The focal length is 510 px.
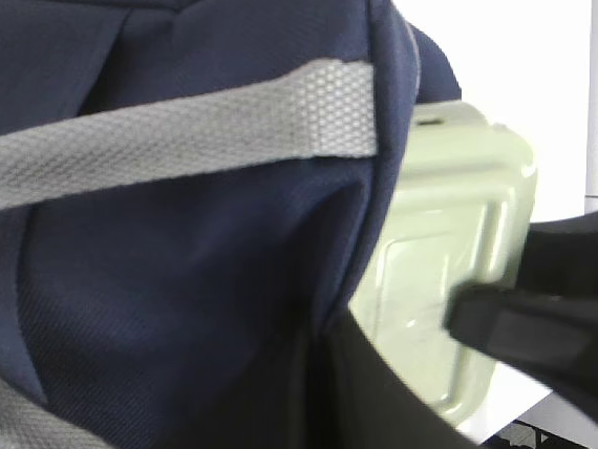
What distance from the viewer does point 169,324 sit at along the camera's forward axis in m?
0.11

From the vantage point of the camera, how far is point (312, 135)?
89 mm

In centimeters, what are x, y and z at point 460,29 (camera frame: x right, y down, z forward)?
(16.6, -20.0, 52.8)

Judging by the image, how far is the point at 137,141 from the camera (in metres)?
0.09

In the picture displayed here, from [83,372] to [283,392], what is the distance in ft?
0.17

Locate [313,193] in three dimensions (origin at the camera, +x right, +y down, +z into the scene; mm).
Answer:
(3, -6, 97)

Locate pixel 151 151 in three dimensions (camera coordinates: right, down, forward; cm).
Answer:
(-2.6, -1.3, 9.2)

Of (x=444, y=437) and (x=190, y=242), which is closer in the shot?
(x=444, y=437)

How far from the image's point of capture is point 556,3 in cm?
65.1

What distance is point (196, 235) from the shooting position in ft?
0.34

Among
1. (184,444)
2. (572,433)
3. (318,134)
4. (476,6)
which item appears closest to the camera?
(184,444)

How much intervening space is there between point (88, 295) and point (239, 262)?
0.03 meters

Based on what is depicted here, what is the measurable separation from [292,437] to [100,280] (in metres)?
0.06

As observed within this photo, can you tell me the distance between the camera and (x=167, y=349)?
0.364ft

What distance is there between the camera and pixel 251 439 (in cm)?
6.5

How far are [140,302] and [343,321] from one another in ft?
0.14

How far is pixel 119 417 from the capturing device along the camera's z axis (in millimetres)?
111

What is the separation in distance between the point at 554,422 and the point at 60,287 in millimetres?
874

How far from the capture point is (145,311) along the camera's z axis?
0.11m

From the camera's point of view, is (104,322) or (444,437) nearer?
(444,437)

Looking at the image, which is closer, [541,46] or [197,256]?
[197,256]

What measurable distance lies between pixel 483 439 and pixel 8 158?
2.080ft

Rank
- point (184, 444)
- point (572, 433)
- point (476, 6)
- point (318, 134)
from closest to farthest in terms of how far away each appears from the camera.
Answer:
point (184, 444)
point (318, 134)
point (476, 6)
point (572, 433)
